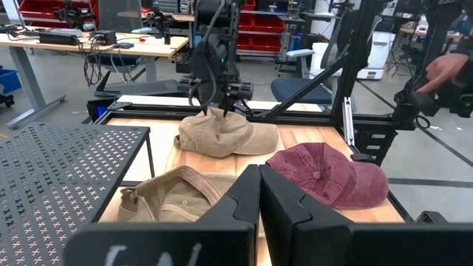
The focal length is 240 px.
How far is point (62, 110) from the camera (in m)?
2.649
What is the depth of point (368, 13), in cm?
63.8
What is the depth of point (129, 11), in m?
3.100
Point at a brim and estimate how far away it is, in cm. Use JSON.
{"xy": [260, 145], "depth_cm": 64.7}
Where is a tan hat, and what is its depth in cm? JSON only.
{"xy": [174, 196], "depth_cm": 45.7}
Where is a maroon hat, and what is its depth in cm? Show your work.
Position in the image: (345, 184)
Opposite edges: (277, 153), (383, 199)
Apparent size = √((383 − 277)² + (199 − 153)²) = 116 px
Physical size ≈ 24.2 cm
Depth = focal length × physical size ÷ apparent size = 240 × 24.2 ÷ 116 = 50.1 cm
